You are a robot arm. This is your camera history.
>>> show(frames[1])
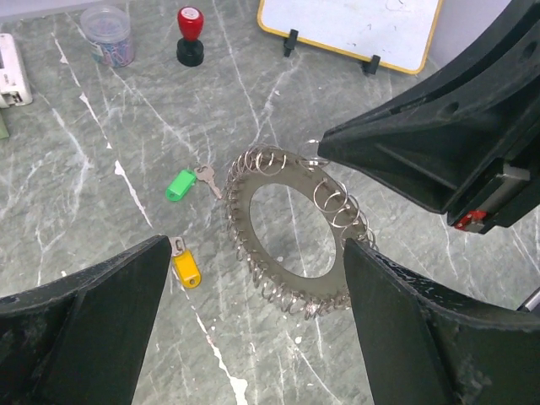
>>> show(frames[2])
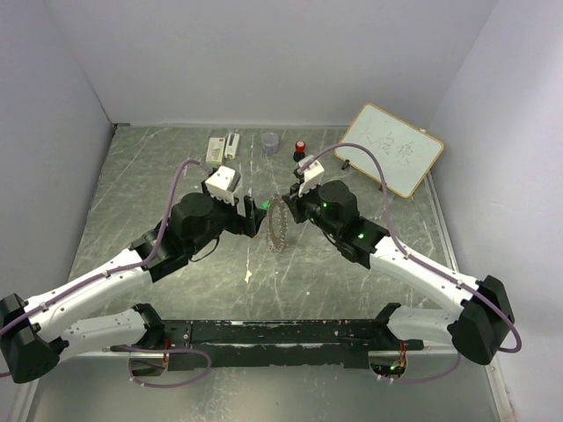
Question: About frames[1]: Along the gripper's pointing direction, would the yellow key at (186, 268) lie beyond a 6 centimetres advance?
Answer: Yes.

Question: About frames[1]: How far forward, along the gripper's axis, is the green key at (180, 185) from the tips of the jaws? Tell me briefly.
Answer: It's 20.2 centimetres.

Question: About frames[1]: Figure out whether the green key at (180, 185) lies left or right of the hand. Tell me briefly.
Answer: Going by the photo, left.

